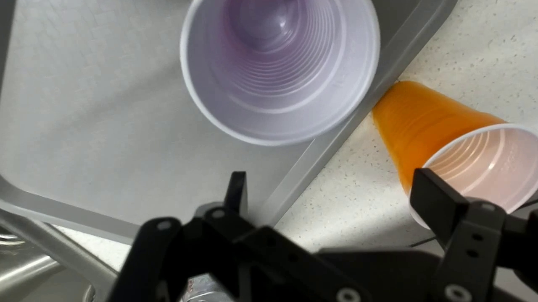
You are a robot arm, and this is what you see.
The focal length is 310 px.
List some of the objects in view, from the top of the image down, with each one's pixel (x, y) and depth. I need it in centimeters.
1. purple plastic cup: [264, 72]; 22.5 cm
2. gray plastic tray: [102, 133]; 28.8 cm
3. orange plastic cup: [481, 155]; 24.8 cm
4. stainless steel sink: [38, 263]; 56.1 cm

